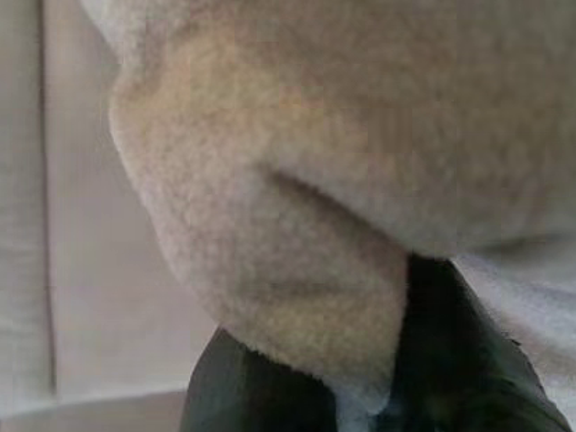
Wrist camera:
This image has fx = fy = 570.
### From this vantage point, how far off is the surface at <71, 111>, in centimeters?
60.9 centimeters

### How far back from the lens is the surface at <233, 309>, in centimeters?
6.1 centimeters

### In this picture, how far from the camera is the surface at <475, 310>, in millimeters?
64 millimeters

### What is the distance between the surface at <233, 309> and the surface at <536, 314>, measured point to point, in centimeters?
6.3 centimeters

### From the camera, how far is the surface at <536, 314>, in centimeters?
10.0 centimeters

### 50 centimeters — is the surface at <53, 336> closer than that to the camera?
nope

